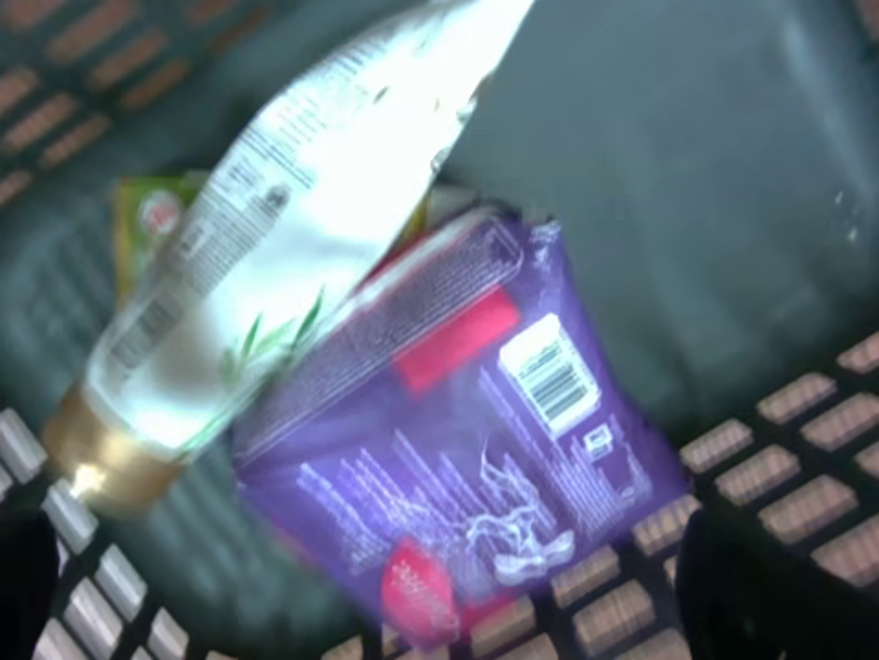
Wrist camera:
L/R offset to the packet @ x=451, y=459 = 2.9 centimeters to the right
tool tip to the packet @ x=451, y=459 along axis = 7.6 centimeters
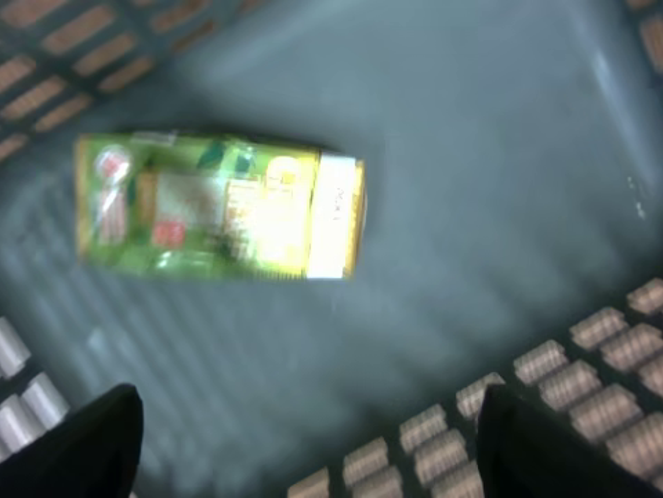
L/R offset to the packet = 4.5 centimeters to the left
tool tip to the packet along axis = 13.2 centimeters
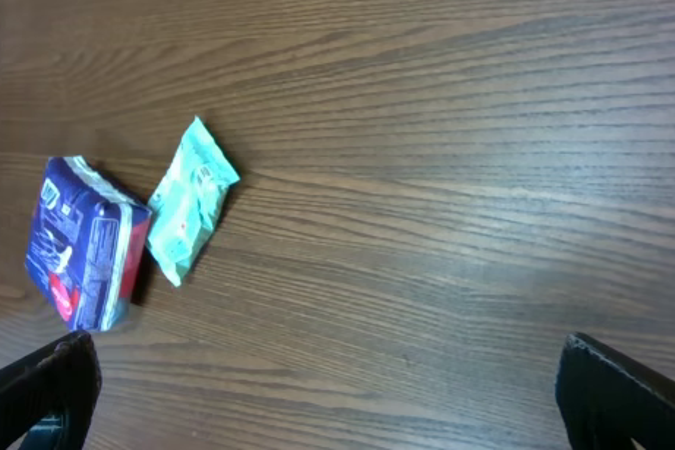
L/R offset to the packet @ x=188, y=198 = 12.3 centimeters to the left
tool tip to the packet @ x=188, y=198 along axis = 30.5 centimeters
